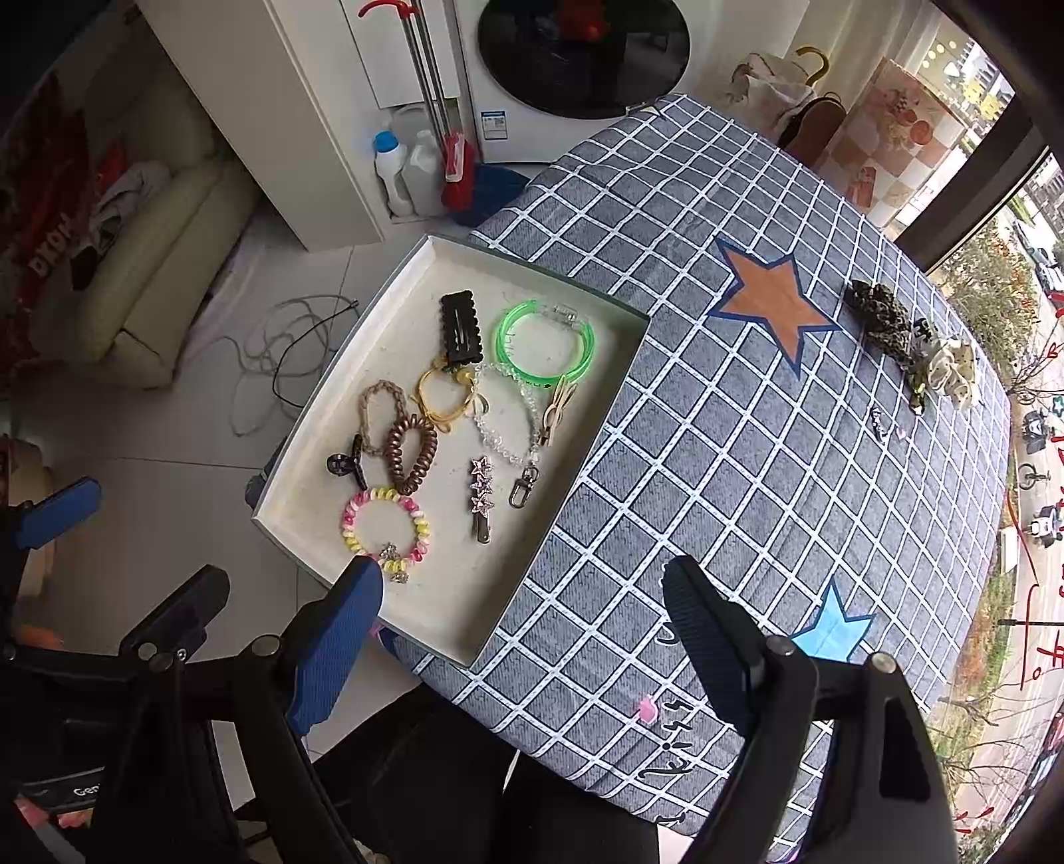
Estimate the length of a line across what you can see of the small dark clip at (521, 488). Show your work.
Real size ≈ 3.4 cm
Edge pixels: (513, 506), (533, 465)
Size in pixels = √((533 - 513)² + (506 - 465)²) = 46 px
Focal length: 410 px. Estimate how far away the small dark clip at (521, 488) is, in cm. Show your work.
Depth = focal length × real size / size in pixels = 410 × 3.4 / 46 = 30.3 cm
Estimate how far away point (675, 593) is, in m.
0.105
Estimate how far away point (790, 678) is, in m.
0.060
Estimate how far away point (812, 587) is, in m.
0.276
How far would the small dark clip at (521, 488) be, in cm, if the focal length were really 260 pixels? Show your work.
Depth = focal length × real size / size in pixels = 260 × 3.4 / 46 = 19.2 cm
